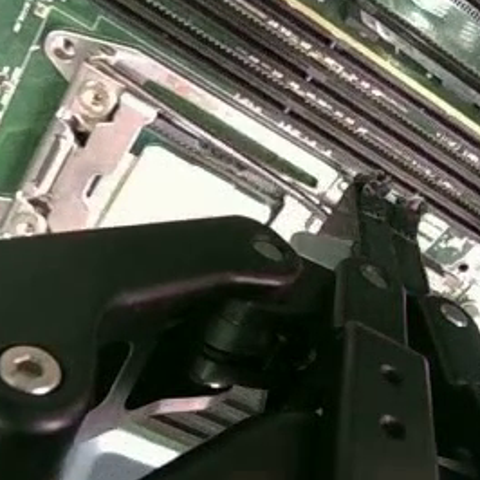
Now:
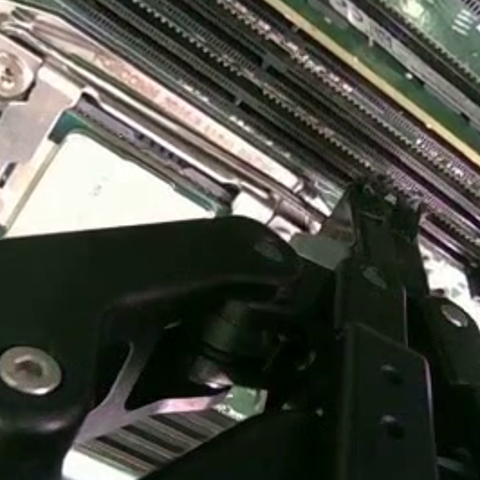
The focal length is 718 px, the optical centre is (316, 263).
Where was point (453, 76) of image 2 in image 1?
[464, 76]
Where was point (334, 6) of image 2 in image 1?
[366, 23]
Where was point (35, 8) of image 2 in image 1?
[117, 44]
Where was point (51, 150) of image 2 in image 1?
[131, 162]
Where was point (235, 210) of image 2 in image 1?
[285, 203]
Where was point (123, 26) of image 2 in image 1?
[191, 53]
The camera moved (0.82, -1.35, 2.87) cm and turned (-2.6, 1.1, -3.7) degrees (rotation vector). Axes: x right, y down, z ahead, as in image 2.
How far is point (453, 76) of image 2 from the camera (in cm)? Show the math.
Match in image 1: (464, 76)
Lens distortion: small
With the camera's turn undone = (464, 76) rotated by (2.6, -1.1, 3.7) degrees = (464, 51)
Shift in y = 51 − 76 = -25 px
Pixels from centre = 51 − 263 = -212 px
Depth = (focal length × move down − pixels from centre × move ahead) ÷ shift = (718 × (-1.35) − (-212) × 2.87) ÷ (-25) = (-969.3 − (-608.44)) ÷ (-25) = -360.86 ÷ (-25) = 14.4 cm
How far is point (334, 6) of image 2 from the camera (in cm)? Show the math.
Match in image 1: (366, 23)
Lens distortion: small
With the camera's turn undone = (366, 23) rotated by (2.6, -1.1, 3.7) degrees = (370, -10)
Shift in x = 370 − 334 = 36 px
Pixels from centre = 370 − 316 = 54 px
Depth = (focal length × move right − pixels from centre × move ahead) ÷ shift = (718 × 0.82 − 54 × 2.87) ÷ 36 = (588.76 − 154.98) ÷ 36 = 433.78 ÷ 36 = 12.0 cm
